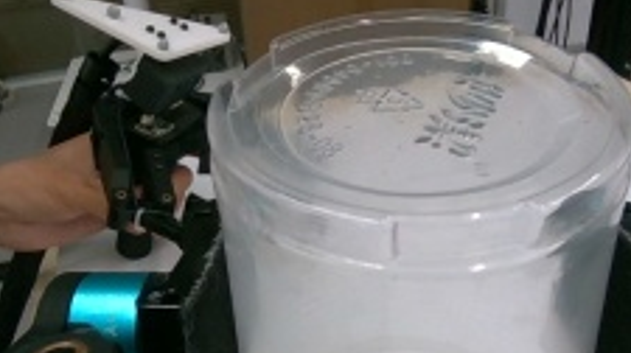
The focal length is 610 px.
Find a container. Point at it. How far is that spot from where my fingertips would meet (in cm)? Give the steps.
Where the fingertips would meet: pixel (392, 244), depth: about 11.2 cm
Container: pixel (422, 138), depth: about 7.7 cm
Ahead = object depth - fingertip depth = 7.7 - 11.2 = -3.5 cm
Right of the fingertips: about 0.1 cm
Down from the fingertips: about -1.5 cm
Straight-line distance = sqrt(ahead^2 + right^2 + down^2) = sqrt((-3.5)^2 + 0.1^2 + (-1.5)^2) = 3.8 cm
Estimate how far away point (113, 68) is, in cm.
34.9
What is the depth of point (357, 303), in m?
0.071
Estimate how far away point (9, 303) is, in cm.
43.2
